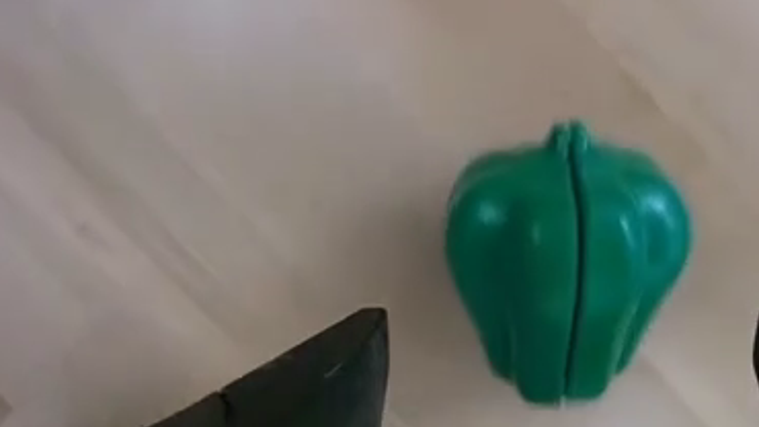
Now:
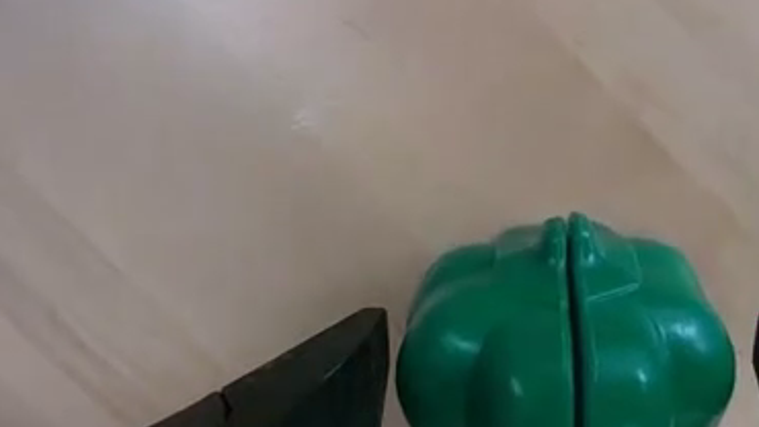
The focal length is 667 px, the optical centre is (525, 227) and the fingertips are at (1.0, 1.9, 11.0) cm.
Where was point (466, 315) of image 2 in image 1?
[495, 189]
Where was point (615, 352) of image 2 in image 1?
[607, 207]
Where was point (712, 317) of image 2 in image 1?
[676, 196]
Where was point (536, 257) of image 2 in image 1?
[545, 150]
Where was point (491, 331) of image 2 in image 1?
[515, 198]
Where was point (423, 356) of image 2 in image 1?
[464, 219]
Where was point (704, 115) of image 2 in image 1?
[677, 65]
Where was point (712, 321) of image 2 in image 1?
[676, 199]
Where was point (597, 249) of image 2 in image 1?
[593, 140]
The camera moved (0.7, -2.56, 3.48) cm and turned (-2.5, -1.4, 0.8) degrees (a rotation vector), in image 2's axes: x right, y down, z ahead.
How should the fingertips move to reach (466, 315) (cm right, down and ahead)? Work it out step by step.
Match in image 1: (495, 189)
Lens distortion: small
Corrected for the turn = (495, 189) rotated by (2.5, 1.4, -0.8) degrees = (511, 160)
Disparity in y = 160 - 315 = -155 px
Pixels from centre = 160 - 227 = -67 px
Depth = (focal length × move down - pixels from centre × move ahead) / disparity = (667 × (-2.56) - (-67) × 3.48) / (-155) = (-1707.52 - (-233.16)) / (-155) = -1474.36 / (-155) = 9.5 cm
Right of the camera = (x - centre x) × depth / focal length = (466 - 525) × 9.5 / 667 = -0.8 cm
Down from the camera = (y - centre y) × depth / focal length = (315 - 227) × 9.5 / 667 = 1.3 cm
From the fingertips = (right, down, depth) - fingertips = (-0.8, 1.3, 9.5) - (1.0, 1.9, 11.0) = (-1.8, -0.6, -1.5) cm
Between the fingers? maybe
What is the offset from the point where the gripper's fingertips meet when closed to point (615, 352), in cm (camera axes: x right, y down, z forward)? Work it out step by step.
Match in image 1: (607, 207)
Lens distortion: small
Corrected for the turn = (607, 207) rotated by (2.5, 1.4, -0.8) degrees = (623, 176)
Disparity in y = 176 - 352 = -176 px
Pixels from centre = 176 - 227 = -51 px
Depth = (focal length × move down - pixels from centre × move ahead) / disparity = (667 × (-2.56) - (-51) × 3.48) / (-176) = (-1707.52 - (-177.48)) / (-176) = -1530.04 / (-176) = 8.7 cm
Right of the camera = (x - centre x) × depth / focal length = (615 - 525) × 8.7 / 667 = 1.2 cm
Down from the camera = (y - centre y) × depth / focal length = (352 - 227) × 8.7 / 667 = 1.6 cm
From the fingertips = (right, down, depth) - fingertips = (1.2, 1.6, 8.7) - (1.0, 1.9, 11.0) = (0.2, -0.3, -2.3) cm
Between the fingers? maybe
